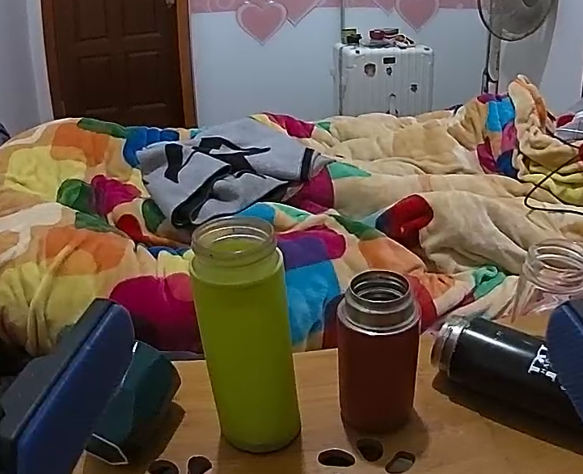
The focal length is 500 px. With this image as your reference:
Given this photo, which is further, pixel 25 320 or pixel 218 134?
pixel 218 134

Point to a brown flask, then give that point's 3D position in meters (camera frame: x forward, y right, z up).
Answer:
(378,352), at (0.340, 0.059, -0.082)

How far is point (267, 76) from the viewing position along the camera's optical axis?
222.8cm

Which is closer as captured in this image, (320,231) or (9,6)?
(320,231)

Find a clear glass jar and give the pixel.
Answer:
[555,277]

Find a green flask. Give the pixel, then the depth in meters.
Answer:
(246, 334), 0.319 meters

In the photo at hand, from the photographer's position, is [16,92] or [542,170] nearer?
[542,170]

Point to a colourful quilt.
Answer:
(340, 196)

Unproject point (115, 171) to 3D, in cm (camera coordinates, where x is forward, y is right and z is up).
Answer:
(110.4, -41.3, 14.3)

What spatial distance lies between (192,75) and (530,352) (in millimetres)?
2099

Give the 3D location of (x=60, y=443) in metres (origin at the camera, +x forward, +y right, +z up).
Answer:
(0.086, -0.046, -0.043)

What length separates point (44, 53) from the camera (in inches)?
100.17

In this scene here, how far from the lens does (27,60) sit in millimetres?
2466

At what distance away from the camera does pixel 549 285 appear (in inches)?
15.08

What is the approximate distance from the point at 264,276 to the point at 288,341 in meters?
0.066

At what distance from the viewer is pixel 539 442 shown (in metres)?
0.345

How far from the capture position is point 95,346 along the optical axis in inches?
4.11

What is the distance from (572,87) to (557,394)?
1.817 metres

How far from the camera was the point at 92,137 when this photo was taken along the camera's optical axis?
3.645 ft

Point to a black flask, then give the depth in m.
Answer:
[511, 363], 0.364 m

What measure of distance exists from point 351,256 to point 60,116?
2.629m

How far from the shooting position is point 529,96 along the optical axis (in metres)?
1.017
